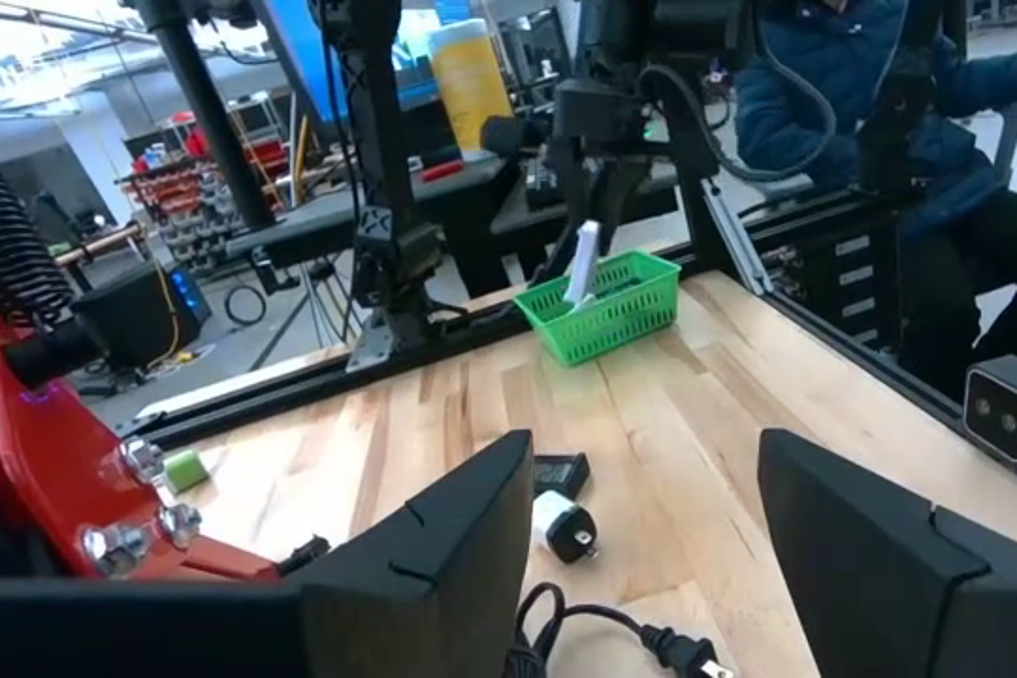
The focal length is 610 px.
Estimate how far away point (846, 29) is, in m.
1.24
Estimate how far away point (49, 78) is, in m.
3.78
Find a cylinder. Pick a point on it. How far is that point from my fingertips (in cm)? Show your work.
Where the fingertips would meet: at (651, 451), depth ≈ 11.0 cm
Cylinder: at (462, 55), depth ≈ 97.1 cm
Ahead = object depth - fingertip depth = 97.1 - 11.0 = 86.1 cm
Right of the fingertips ≈ -22.3 cm
Down from the fingertips ≈ -48.2 cm
Total distance = √(ahead² + right² + down²) = √(86.1² + (-22.3)² + (-48.2)²) = 101.2 cm
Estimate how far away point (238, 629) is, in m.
0.04
